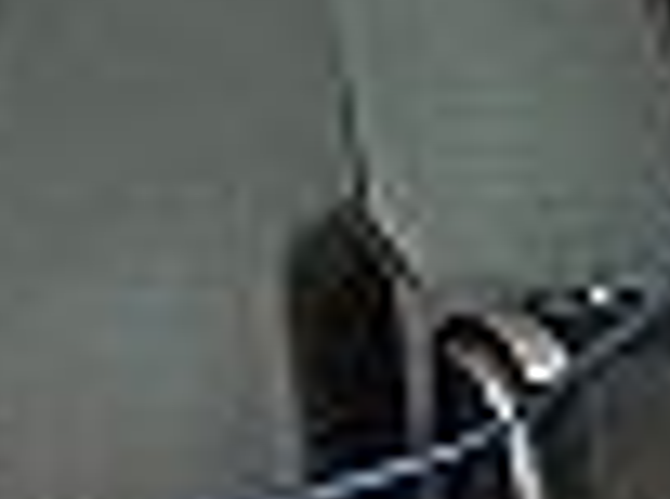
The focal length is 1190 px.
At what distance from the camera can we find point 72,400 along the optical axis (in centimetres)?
40.7

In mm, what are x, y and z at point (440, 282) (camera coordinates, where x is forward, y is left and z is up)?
(483, -43, -14)

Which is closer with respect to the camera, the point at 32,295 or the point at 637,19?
the point at 32,295

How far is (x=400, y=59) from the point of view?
51.0 cm

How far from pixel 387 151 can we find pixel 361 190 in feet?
0.148

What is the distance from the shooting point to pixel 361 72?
1.644ft

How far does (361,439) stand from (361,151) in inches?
4.99

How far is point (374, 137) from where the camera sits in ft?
1.620

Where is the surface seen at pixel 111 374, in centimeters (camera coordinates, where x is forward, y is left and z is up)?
(41.2, 7.6, -4.3)

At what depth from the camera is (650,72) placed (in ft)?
1.815

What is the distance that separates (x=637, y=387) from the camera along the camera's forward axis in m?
0.329

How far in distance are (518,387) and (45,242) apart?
0.561 feet

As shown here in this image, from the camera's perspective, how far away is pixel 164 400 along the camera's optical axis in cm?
41.3

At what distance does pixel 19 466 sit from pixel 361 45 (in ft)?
0.731

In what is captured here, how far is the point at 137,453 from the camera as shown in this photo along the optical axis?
1.336 feet

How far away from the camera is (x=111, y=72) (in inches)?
17.27

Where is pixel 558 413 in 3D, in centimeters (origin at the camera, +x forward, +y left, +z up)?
(35.0, -6.6, -4.9)

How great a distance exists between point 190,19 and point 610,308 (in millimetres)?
189

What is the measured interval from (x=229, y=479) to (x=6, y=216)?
119mm
